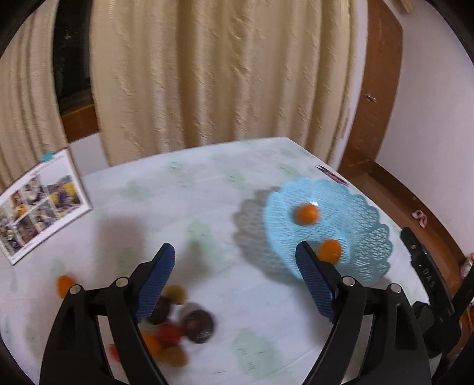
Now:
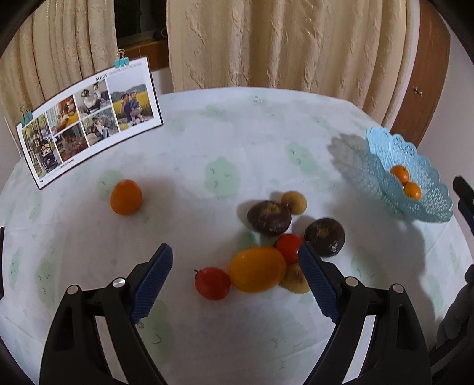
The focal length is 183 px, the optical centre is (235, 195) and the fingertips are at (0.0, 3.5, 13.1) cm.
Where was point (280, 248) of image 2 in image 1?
[160, 334]
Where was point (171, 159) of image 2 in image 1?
[93, 250]
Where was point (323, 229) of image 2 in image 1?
[193, 322]
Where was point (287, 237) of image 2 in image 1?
[166, 326]
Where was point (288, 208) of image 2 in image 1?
[169, 301]
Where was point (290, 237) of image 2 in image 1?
[169, 326]
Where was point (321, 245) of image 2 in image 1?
[190, 335]
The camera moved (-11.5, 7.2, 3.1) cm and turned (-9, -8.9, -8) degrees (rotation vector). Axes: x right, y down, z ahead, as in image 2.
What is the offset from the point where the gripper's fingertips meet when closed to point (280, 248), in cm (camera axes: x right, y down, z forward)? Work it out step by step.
In image 1: (160, 334)
Lens distortion: too large to triangulate
Depth by eye ≈ 14.3 cm
Right of the camera ≈ 3.7 cm
Down from the camera ≈ 4.3 cm
Offset = (right, down, depth) - fingertips = (3.7, 4.3, 14.3) - (0.0, 3.5, 13.1) = (3.7, 0.8, 1.2) cm
Between the fingers? maybe
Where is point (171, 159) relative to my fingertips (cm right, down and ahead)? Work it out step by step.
In image 1: (93, 250)
Lens distortion: too large to triangulate
Depth by eye ≈ 24.0 cm
Right of the camera ≈ -8.9 cm
Down from the camera ≈ -5.0 cm
Offset = (right, down, depth) - fingertips = (-8.9, -5.0, 24.0) - (0.0, 3.5, 13.1) = (-8.9, -8.5, 10.9) cm
Between the fingers? no
